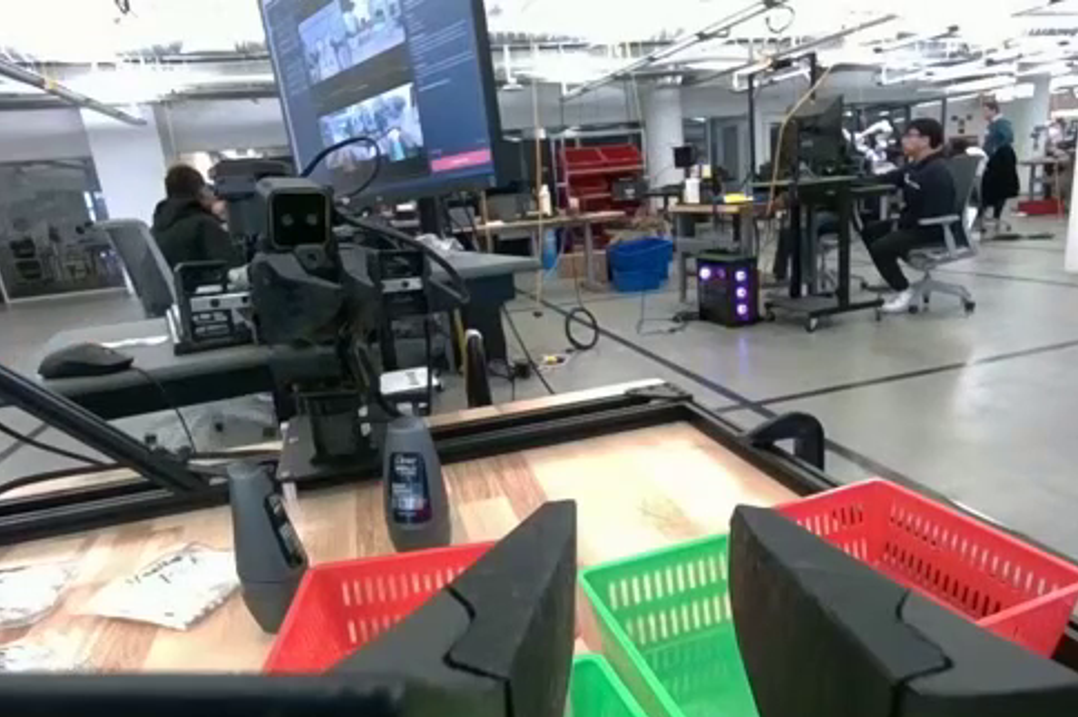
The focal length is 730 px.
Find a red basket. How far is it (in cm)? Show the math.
Location: (947, 555)
Opposite edges: (824, 494), (1067, 616)
Apparent span = √((1067 - 824)² + (616 - 494)²) = 272 px
True span ≈ 15.2 cm
Depth = focal length · true span / apparent span = 730 · 15.2 / 272 = 40.8 cm
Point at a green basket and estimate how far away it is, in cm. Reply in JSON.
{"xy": [655, 591], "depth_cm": 42.0}
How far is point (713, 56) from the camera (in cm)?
569.9
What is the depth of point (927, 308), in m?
5.219
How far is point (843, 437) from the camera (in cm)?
313.6
